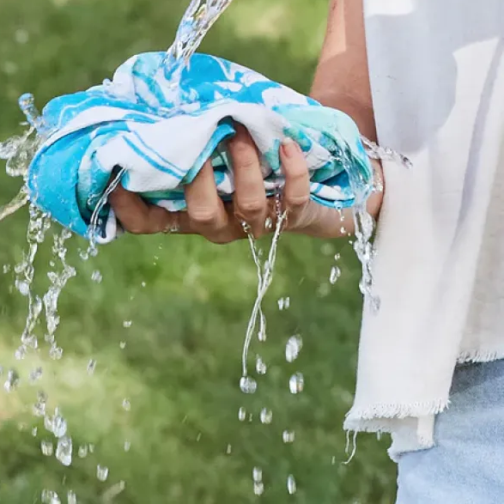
Prompt: Tell me: the blue towel near 181,140 or pixel 445,323, which is nearer the camera?
Response: I'd say the blue towel near 181,140.

Prompt: Range to pixel 337,130? Report lengths in centimeters.
Response: I'd estimate 107.0 cm.

Prompt: From this vantage point, how far off is pixel 166,84? Report lengths in centimeters.
Response: The camera is 109.5 cm from pixel 166,84.

Prompt: Quick check: how far is the blue towel near 181,140 from pixel 166,84? Report lengths in centimeters.
Response: Roughly 9.9 cm.

Prompt: What distance is there between pixel 445,323 and pixel 337,130? Report lengths in centimeters.
Response: Estimated: 17.8 cm.

Prompt: Check: pixel 503,290 nearer than 70 cm to camera? Yes or no?
Response: no

